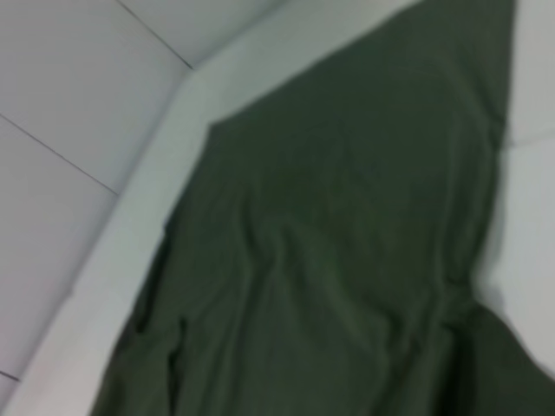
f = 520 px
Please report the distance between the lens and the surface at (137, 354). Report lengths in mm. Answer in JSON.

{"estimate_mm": 613}

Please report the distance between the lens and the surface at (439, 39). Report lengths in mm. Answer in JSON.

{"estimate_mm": 554}

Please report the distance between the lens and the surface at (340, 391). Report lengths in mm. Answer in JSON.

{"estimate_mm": 377}

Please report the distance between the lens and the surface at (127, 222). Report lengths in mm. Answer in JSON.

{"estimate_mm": 959}

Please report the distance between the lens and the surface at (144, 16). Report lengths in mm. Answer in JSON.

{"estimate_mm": 1174}

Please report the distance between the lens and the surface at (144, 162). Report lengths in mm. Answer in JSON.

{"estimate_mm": 1097}

